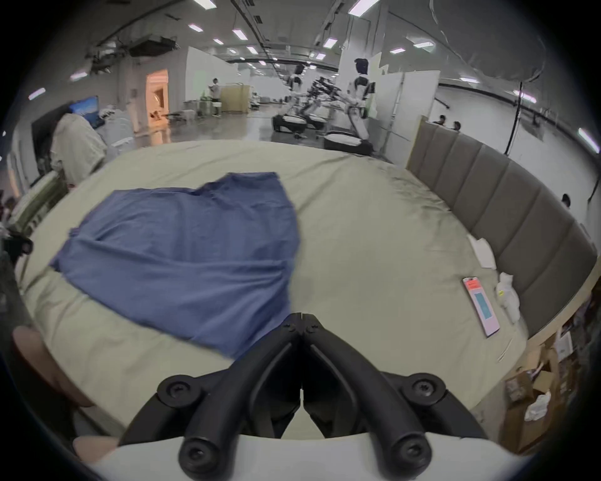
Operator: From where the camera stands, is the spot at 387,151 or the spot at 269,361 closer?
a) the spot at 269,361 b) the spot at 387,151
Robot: a) the spot at 269,361
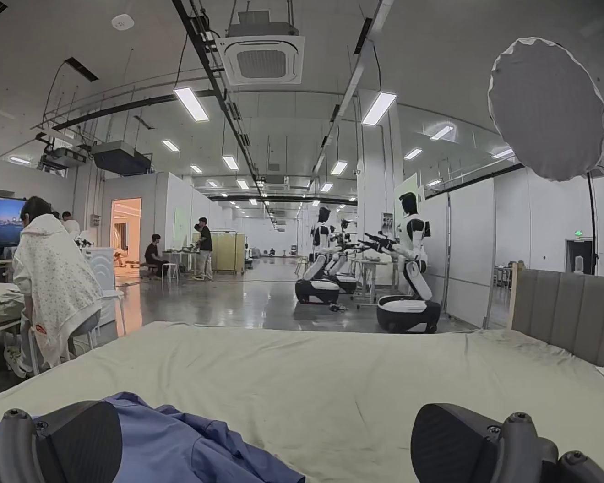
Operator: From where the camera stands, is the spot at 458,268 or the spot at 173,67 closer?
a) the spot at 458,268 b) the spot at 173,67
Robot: a) the spot at 458,268
